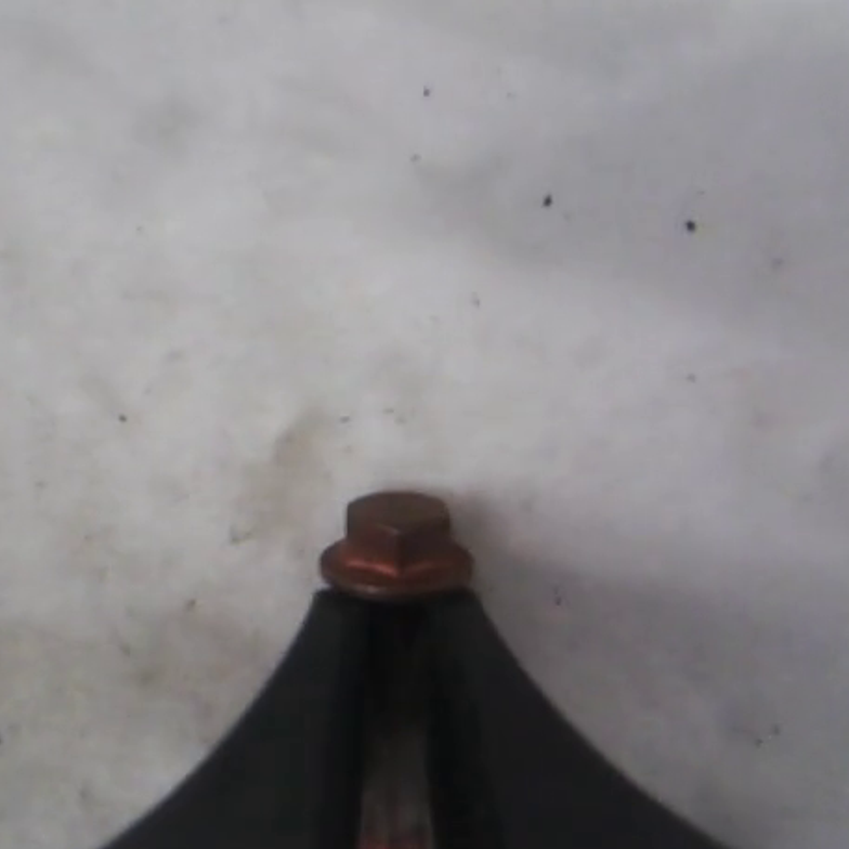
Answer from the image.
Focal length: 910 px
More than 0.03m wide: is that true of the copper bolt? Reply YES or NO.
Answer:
NO.
